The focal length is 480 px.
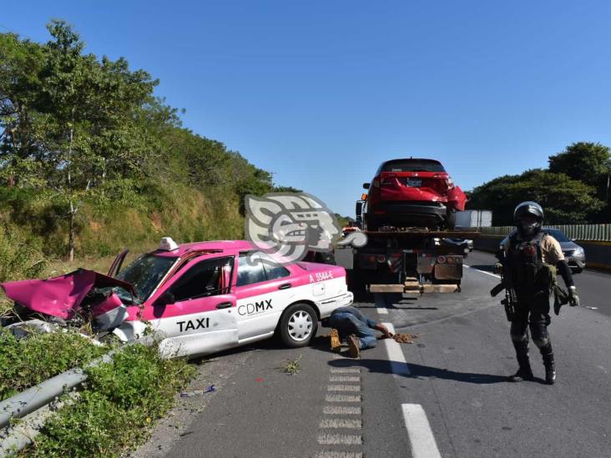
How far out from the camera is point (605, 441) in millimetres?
3691

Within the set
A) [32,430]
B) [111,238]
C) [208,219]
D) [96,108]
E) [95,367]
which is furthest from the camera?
[208,219]

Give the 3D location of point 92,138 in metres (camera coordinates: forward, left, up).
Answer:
(16.44, 7.36, 3.14)

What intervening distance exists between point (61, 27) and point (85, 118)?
3.11 meters

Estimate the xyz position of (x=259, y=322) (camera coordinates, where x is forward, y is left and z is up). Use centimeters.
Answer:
(613, 60, -120)

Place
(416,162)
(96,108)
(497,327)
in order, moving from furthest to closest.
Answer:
(96,108)
(416,162)
(497,327)

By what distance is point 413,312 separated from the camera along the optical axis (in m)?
9.42

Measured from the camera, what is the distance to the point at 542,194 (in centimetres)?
5978

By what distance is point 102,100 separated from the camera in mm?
16453

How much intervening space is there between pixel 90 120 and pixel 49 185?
2849 millimetres

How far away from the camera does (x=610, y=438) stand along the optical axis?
12.3 feet

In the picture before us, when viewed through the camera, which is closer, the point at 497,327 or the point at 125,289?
the point at 125,289

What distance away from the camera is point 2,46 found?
17641mm

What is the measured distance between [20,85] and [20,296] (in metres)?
15.0

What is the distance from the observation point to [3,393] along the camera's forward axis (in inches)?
138

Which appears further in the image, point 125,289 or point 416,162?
point 416,162

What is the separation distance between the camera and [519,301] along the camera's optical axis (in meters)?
5.22

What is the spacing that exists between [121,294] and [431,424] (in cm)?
377

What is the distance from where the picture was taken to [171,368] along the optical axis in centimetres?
490

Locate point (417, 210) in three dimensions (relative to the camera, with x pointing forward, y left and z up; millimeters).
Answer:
(10203, -2405, 393)

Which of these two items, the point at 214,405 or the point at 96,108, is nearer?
the point at 214,405

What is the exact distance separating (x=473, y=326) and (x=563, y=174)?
60493 millimetres

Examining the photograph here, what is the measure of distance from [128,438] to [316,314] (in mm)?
3551
